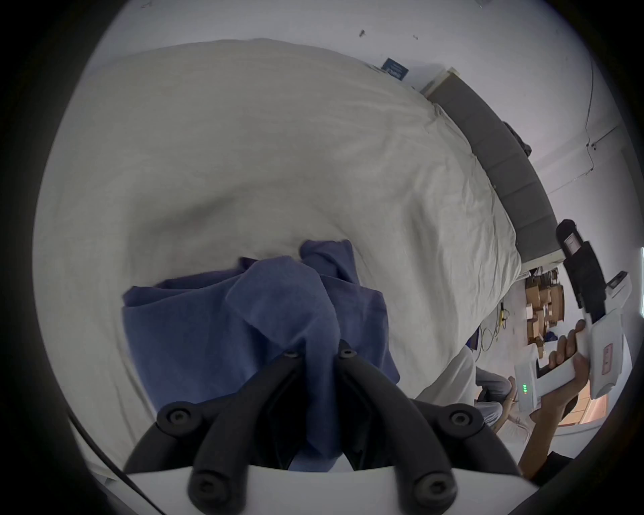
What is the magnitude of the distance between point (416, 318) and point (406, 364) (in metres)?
0.072

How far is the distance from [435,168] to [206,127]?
530 mm

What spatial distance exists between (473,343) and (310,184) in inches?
60.94

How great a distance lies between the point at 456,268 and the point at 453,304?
0.275 feet

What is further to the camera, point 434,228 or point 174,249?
point 434,228

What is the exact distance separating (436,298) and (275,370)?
0.308 meters

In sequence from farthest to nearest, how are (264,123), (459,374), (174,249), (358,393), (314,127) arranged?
(459,374) → (314,127) → (264,123) → (174,249) → (358,393)

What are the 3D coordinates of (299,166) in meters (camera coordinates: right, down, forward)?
(-0.031, -0.122, 0.234)

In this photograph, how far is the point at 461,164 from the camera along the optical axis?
567mm

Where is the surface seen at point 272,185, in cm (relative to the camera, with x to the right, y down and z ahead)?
(-5.9, -8.6, 21.1)

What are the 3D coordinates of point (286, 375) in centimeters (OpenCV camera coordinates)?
(-1.6, 5.1, 7.1)

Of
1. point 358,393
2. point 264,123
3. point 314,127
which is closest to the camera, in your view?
point 358,393

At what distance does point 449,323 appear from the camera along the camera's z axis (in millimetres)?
291

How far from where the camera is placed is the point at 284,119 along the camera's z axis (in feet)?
0.820

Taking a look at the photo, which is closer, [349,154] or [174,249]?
[174,249]

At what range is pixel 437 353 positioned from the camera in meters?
0.263

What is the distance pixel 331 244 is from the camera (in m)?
0.213

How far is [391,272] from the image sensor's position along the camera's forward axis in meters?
0.256

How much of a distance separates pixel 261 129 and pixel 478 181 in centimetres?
88.4

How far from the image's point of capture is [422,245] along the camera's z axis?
0.305m

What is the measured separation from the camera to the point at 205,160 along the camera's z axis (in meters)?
0.182

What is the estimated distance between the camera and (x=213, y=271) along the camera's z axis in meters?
0.161
